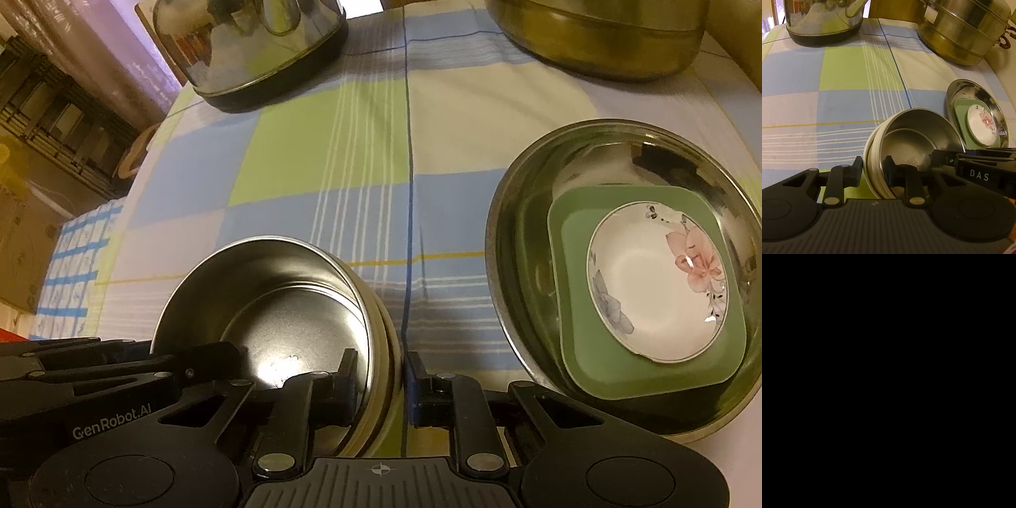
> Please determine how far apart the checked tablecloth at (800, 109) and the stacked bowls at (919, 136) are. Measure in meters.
0.208
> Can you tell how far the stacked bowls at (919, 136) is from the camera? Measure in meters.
0.205
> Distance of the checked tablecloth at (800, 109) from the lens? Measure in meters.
0.226
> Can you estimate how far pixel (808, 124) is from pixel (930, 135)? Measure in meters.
0.196
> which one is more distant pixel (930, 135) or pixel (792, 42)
pixel (792, 42)
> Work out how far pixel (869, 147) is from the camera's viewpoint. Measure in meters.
0.153
